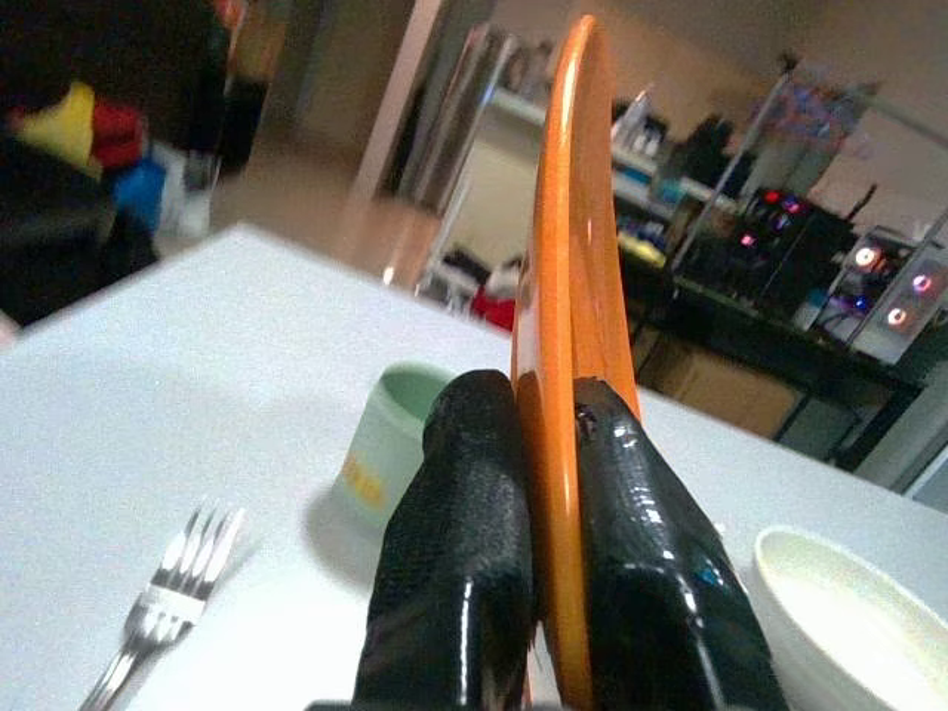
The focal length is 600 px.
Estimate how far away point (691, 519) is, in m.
0.061
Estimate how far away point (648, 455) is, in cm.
6.8
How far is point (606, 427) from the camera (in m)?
0.070
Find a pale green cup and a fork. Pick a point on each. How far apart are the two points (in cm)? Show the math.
Pale green cup: at (387, 458), depth ≈ 32.5 cm
Fork: at (162, 593), depth ≈ 26.9 cm
Offset in the image plane ≈ 10.7 cm
Depth offset = 32.5 - 26.9 = 5.6 cm
Straight-line distance = √(offset in the image plane² + depth offset²) = √(10.7² + 5.6²) = 12.1 cm
